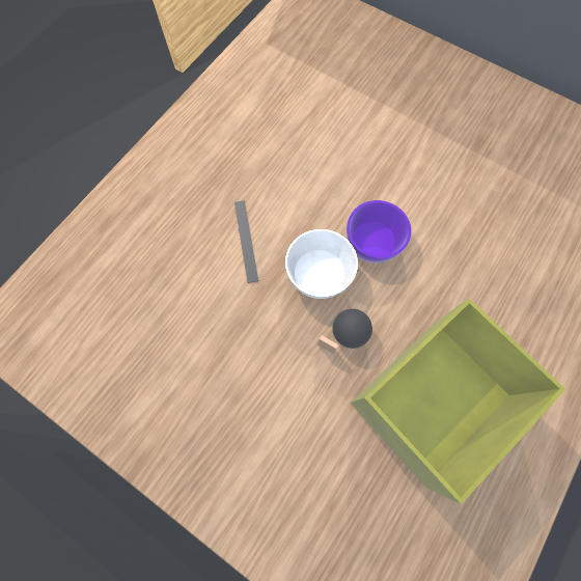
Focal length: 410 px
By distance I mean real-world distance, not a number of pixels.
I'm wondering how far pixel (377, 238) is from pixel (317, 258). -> 121 mm.
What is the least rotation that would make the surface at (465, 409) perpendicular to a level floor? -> 90°.
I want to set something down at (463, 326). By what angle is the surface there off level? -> 90°.
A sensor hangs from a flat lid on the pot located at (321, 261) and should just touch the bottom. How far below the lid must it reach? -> 54 mm.
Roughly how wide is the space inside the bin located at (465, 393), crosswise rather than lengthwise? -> 160 mm.
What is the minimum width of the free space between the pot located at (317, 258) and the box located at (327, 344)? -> 63 mm.
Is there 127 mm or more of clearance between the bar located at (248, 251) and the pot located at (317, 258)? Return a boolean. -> False
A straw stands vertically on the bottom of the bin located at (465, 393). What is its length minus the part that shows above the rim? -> 136 mm.
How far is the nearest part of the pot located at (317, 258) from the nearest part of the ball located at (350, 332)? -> 29 mm.
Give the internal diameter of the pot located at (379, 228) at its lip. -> 104 mm.
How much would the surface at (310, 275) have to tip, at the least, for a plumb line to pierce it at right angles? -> 0°.
